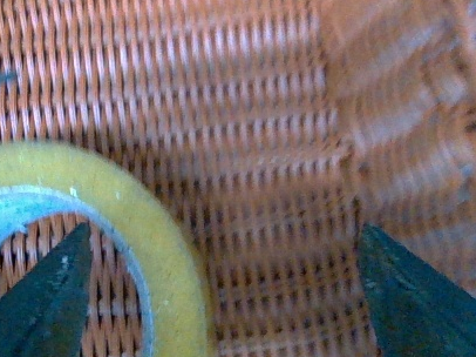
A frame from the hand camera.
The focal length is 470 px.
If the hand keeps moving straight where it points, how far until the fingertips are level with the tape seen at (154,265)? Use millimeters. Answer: 13 millimetres
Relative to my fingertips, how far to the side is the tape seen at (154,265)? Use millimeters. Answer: 14 millimetres left
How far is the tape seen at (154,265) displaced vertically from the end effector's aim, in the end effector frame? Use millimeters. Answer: 23 millimetres down
